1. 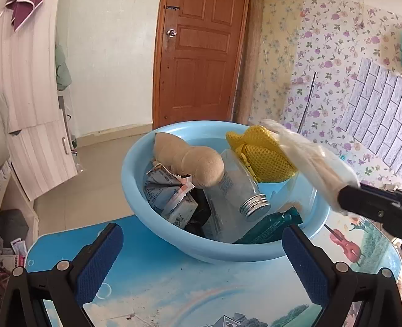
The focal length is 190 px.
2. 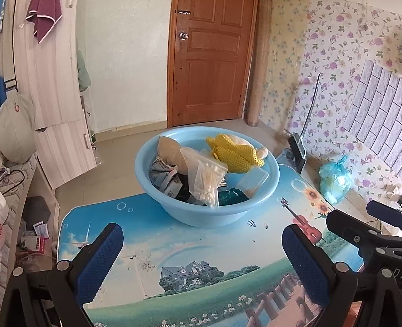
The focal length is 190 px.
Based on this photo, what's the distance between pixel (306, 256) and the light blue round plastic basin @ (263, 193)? ~7.6 inches
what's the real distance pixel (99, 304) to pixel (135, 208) Close to 7.8 inches.
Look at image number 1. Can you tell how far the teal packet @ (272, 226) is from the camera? The camera is 5.9 inches from the teal packet @ (272, 226).
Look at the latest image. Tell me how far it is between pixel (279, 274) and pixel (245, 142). Roughly 8.9 inches.
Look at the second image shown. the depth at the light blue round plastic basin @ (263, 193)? 10.3 inches, roughly.
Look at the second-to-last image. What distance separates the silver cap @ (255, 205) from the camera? The silver cap @ (255, 205) sits about 6.9 inches away.
